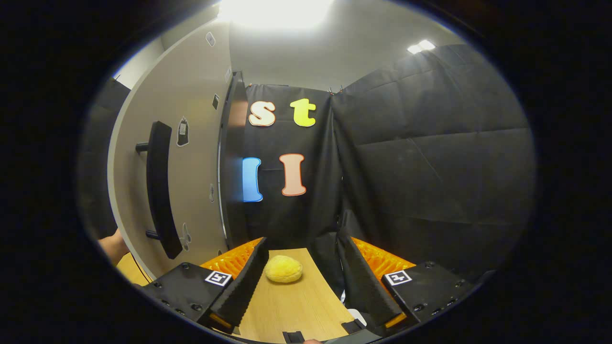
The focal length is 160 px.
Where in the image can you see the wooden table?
(297,306)

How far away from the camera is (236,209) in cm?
49.7

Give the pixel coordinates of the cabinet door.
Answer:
(181, 157)

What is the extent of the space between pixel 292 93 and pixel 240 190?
881mm

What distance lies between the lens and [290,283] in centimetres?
46.4

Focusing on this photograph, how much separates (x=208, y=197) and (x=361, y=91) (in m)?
0.960

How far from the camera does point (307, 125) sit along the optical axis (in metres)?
0.989

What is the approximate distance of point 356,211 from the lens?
813 millimetres

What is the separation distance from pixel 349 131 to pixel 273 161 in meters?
0.500

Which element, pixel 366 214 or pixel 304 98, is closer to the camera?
pixel 366 214

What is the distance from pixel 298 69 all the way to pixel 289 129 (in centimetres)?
69.8

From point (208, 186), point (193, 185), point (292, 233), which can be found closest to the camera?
point (193, 185)

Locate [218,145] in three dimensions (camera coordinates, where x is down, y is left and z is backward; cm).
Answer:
(-9.2, 23.6, -35.0)

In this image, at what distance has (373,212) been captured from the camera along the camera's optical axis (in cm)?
68.6

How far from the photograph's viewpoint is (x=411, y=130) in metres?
0.494

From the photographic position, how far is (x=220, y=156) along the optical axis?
1.156 feet

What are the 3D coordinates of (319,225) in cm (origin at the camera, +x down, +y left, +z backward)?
(36.4, -7.6, -92.1)

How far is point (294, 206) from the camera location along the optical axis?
914 millimetres

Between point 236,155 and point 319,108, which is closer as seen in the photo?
point 236,155
